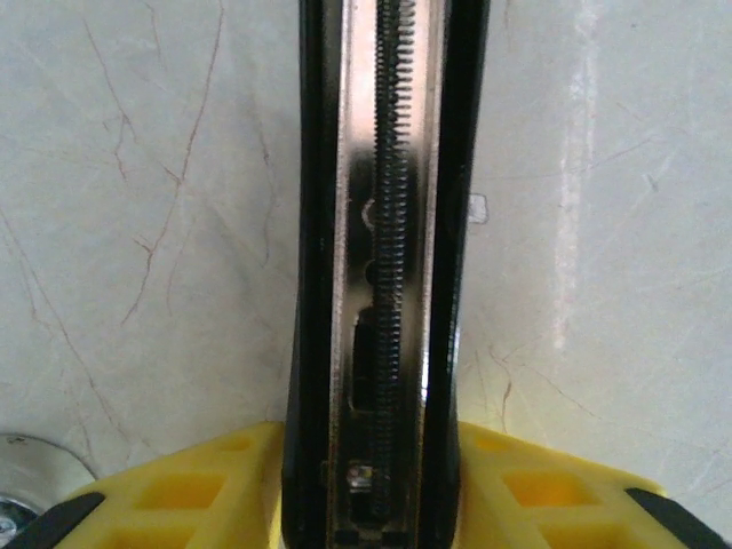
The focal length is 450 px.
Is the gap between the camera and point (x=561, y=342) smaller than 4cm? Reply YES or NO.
NO.
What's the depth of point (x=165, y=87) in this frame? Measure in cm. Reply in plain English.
7.9cm or so.
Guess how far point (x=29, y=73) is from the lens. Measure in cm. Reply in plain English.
Depth: 7.8cm.
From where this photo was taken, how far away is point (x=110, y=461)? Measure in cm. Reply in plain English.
Looks like 9.4cm.
